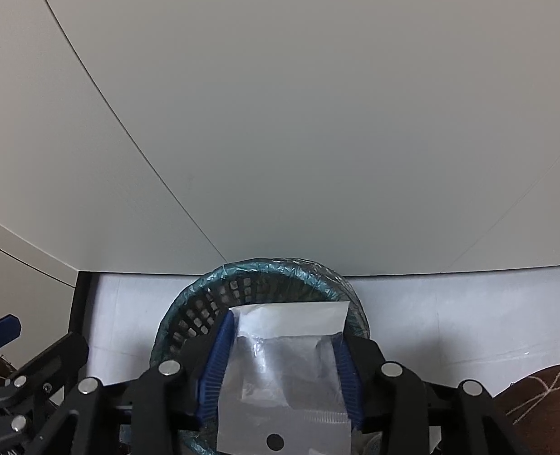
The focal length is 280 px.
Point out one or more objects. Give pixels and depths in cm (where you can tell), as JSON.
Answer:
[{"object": "clear plastic zip bag", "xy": [287, 383]}, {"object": "bin", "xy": [180, 310], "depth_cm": 34.8}]

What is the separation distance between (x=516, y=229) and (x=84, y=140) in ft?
1.702

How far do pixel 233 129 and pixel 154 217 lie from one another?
0.180 m

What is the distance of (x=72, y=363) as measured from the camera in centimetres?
9.4

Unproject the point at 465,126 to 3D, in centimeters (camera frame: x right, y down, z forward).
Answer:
(13.4, -7.7, 16.2)

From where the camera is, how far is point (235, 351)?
0.366 ft

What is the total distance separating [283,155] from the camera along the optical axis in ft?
0.707

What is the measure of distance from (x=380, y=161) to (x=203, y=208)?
0.185 meters

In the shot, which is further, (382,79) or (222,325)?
(382,79)

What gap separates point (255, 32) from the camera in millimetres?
123

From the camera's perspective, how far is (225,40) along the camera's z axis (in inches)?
4.96

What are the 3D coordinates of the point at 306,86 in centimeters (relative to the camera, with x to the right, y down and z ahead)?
(1.6, -8.6, 15.5)

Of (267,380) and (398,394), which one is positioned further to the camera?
(267,380)

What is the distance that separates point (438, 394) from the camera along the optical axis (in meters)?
0.066

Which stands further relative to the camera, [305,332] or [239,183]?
[239,183]

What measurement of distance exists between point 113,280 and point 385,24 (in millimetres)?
800

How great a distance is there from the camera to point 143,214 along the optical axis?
30.9 cm

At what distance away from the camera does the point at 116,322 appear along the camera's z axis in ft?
2.017
